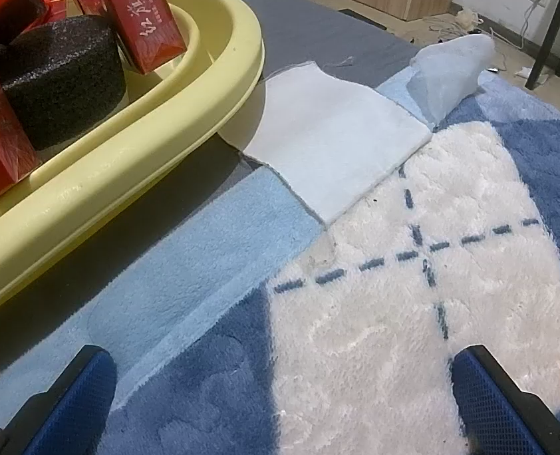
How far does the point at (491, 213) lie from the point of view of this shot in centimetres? 15.9 centimetres
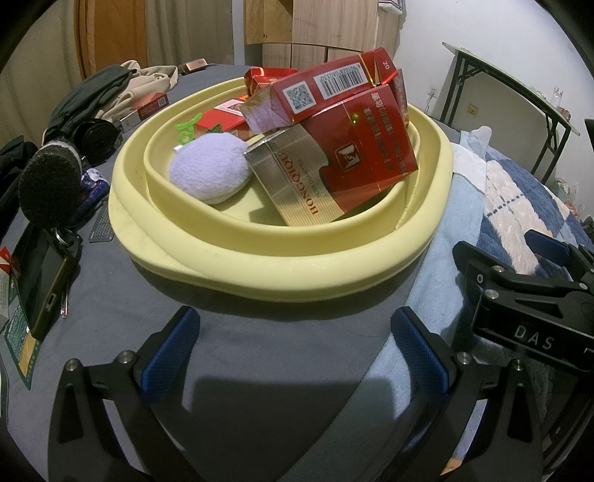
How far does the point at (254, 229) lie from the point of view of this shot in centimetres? 12.0 centimetres
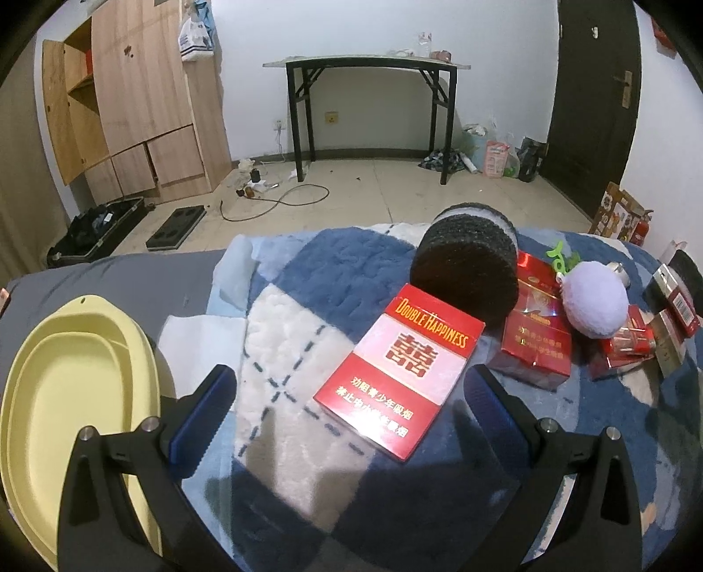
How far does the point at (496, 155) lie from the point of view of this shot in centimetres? 160.6 centimetres
